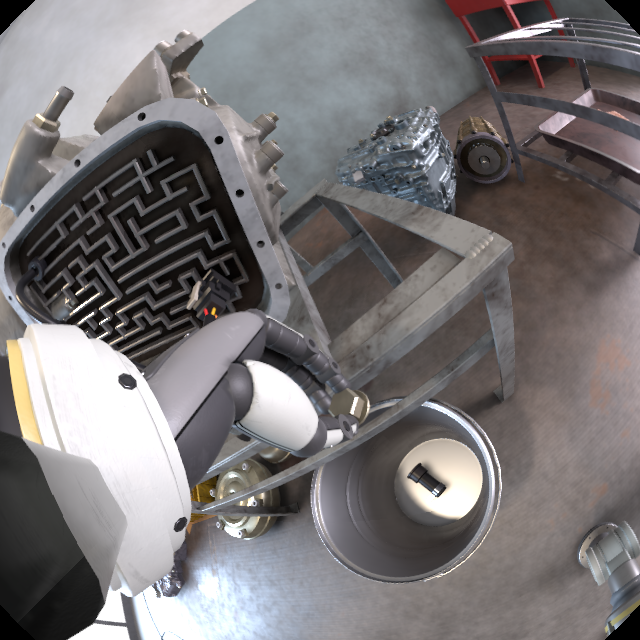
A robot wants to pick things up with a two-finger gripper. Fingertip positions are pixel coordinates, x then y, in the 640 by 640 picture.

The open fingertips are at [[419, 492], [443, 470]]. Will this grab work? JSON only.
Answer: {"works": true}

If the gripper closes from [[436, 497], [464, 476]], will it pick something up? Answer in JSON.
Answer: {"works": false, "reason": "finger_hits_object"}

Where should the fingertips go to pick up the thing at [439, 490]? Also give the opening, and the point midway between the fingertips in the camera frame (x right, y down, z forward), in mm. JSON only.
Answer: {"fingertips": [[422, 488], [437, 472]], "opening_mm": 50, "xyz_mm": [237, 346, 446]}

